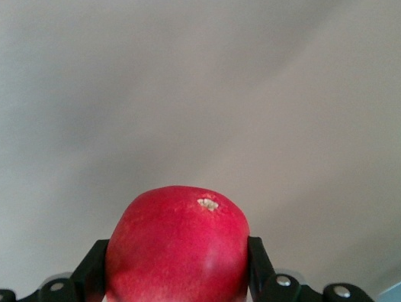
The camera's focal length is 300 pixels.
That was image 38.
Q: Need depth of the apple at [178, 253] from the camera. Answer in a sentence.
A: In camera coordinates, the apple at [178, 253] has a depth of 4.5 in.
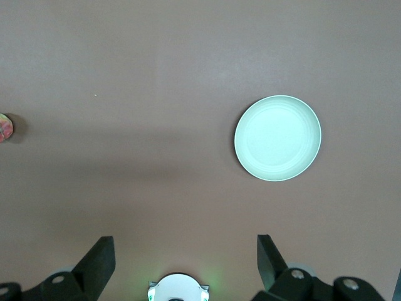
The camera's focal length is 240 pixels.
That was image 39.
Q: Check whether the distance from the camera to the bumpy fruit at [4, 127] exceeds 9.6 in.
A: Yes
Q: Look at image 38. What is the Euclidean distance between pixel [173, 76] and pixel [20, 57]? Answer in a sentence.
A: distance from pixel [173, 76] to pixel [20, 57] is roughly 5.3 in
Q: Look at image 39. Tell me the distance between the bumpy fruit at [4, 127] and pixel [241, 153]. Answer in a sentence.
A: Taking depth into account, the bumpy fruit at [4, 127] and pixel [241, 153] are 24.0 in apart.
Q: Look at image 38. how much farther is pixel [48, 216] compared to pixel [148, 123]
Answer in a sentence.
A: The depth of pixel [48, 216] minus the depth of pixel [148, 123] comes out to 1.8 in.
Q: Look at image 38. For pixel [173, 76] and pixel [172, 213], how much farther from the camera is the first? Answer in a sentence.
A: With pixel [172, 213] set to zero depth, pixel [173, 76] sits at 6.2 in.
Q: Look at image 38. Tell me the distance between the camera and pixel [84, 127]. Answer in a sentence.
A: Pixel [84, 127] sits 11.6 in from the camera.
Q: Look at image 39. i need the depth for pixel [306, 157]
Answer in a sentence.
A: Along the camera's viewing axis, pixel [306, 157] is 25.0 in out.
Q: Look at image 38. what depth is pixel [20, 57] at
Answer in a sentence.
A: From the lens, pixel [20, 57] is about 9.7 in away.
